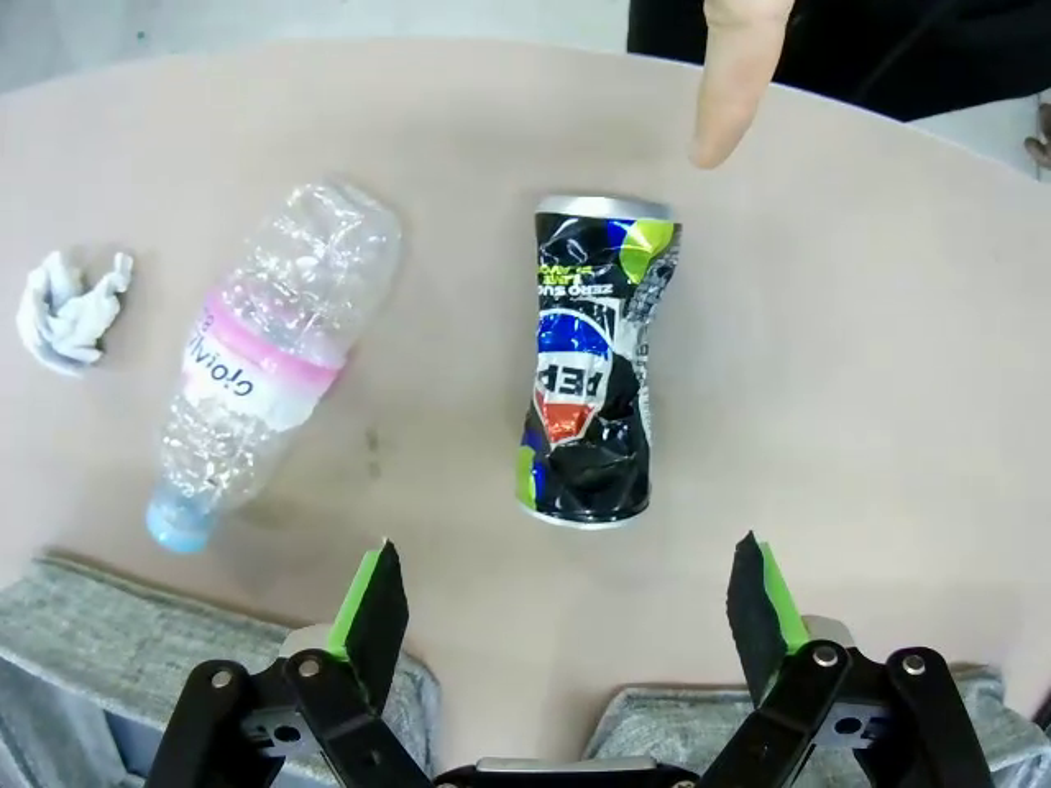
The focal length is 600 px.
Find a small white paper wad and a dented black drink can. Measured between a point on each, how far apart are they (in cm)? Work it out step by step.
Small white paper wad: pixel (71, 306), depth ≈ 20.9 cm
Dented black drink can: pixel (592, 370), depth ≈ 19.4 cm
Difference in the image plane ≈ 23.1 cm
Depth difference = 20.9 - 19.4 = 1.5 cm
Distance = √(difference in the image plane² + depth difference²) = √(23.1² + 1.5²) = 23.1 cm
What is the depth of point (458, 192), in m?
0.22
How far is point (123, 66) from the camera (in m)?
0.21
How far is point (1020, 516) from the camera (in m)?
0.25
